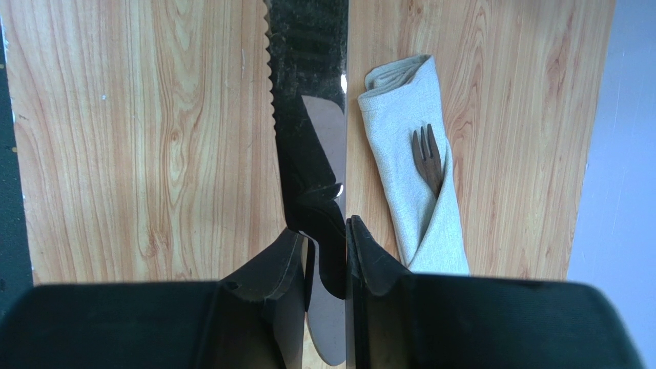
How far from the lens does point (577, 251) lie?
22.89 inches

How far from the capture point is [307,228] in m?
0.106

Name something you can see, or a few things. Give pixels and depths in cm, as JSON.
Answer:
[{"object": "glossy black knife", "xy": [307, 92], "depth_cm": 8.6}, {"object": "plain beige napkin", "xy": [389, 153], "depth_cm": 26.8}, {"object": "orange wood-grain table", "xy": [155, 138], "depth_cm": 19.9}, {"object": "dark brown fork", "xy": [428, 157], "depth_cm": 29.9}]

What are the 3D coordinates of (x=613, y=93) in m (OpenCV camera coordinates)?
(0.475, -0.148, 0.536)

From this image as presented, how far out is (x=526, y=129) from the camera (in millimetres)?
425

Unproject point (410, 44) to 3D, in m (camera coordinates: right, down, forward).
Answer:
(0.077, -0.124, 0.295)

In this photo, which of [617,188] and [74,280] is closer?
[74,280]

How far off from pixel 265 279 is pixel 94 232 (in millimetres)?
165

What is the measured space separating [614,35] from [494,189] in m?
0.368

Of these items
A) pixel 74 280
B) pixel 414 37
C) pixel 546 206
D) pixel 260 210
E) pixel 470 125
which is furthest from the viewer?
pixel 546 206

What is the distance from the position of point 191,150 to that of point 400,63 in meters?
0.190

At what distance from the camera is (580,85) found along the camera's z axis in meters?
0.489

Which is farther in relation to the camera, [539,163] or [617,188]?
[617,188]

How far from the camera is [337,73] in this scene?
0.280ft

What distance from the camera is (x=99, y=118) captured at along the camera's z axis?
0.182 metres

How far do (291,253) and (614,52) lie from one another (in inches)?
26.89

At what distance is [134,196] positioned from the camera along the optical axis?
198mm

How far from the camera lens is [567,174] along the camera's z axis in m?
0.513
